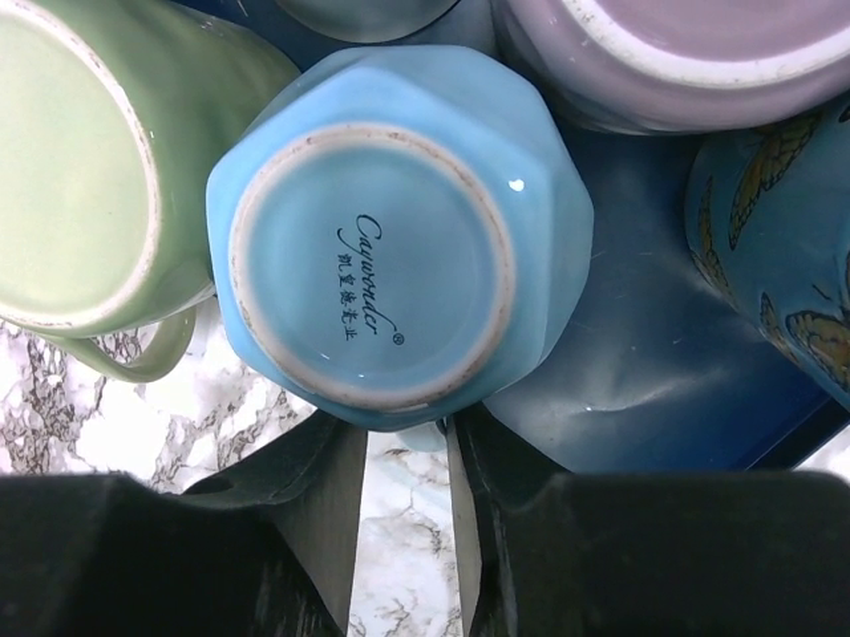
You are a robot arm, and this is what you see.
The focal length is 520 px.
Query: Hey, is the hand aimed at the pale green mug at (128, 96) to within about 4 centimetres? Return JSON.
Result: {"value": false}
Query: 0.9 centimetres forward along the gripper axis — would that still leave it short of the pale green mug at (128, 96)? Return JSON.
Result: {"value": true}
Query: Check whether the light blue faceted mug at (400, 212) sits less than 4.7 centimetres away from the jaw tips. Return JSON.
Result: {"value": false}
